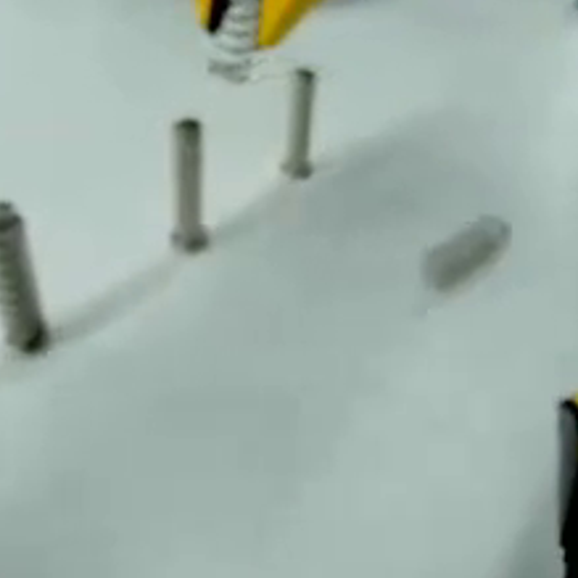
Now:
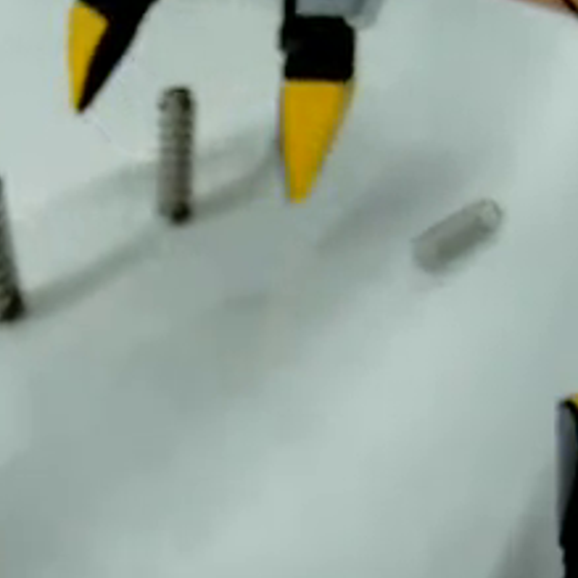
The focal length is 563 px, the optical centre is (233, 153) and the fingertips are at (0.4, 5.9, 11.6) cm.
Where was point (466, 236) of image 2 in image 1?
[474, 253]
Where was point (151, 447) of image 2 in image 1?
[168, 468]
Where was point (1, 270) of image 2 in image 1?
[22, 303]
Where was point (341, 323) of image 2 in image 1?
[351, 343]
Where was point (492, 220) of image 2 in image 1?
[499, 236]
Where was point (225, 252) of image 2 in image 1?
[239, 276]
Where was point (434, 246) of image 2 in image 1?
[442, 264]
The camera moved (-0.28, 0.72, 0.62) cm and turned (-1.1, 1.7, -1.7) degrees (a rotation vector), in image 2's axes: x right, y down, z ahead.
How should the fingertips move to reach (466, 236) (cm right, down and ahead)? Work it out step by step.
In image 1: (474, 253)
Lens distortion: too large to triangulate
Estimated depth ≈ 22.6 cm
Right of the camera ≈ 10.0 cm
Down from the camera ≈ 3.6 cm
From the fingertips = (right, down, depth) − fingertips = (10.0, 3.6, 22.6) − (0.4, 5.9, 11.6) = (9.6, -2.3, 11.0) cm
Would closing now pinch that exact spot? no
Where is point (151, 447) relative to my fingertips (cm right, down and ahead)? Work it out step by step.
In image 1: (168, 468)
Lens distortion: too large to triangulate
Estimated depth ≈ 14.0 cm
Right of the camera ≈ -2.3 cm
Down from the camera ≈ 8.2 cm
From the fingertips = (right, down, depth) − fingertips = (-2.3, 8.2, 14.0) − (0.4, 5.9, 11.6) = (-2.7, 2.3, 2.4) cm
Would closing now pinch that exact spot? no
